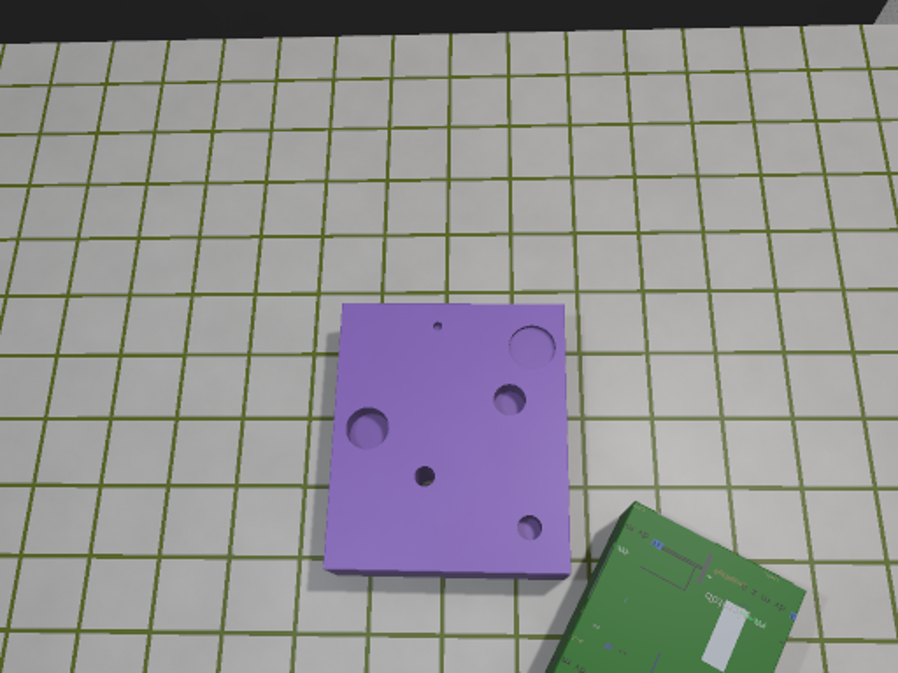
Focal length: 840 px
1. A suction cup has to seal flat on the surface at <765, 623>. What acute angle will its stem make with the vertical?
0°
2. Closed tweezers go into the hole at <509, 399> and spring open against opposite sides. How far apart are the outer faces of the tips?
0.9 inches
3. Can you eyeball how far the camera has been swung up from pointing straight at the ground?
20°
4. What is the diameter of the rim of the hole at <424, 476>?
0.6 inches
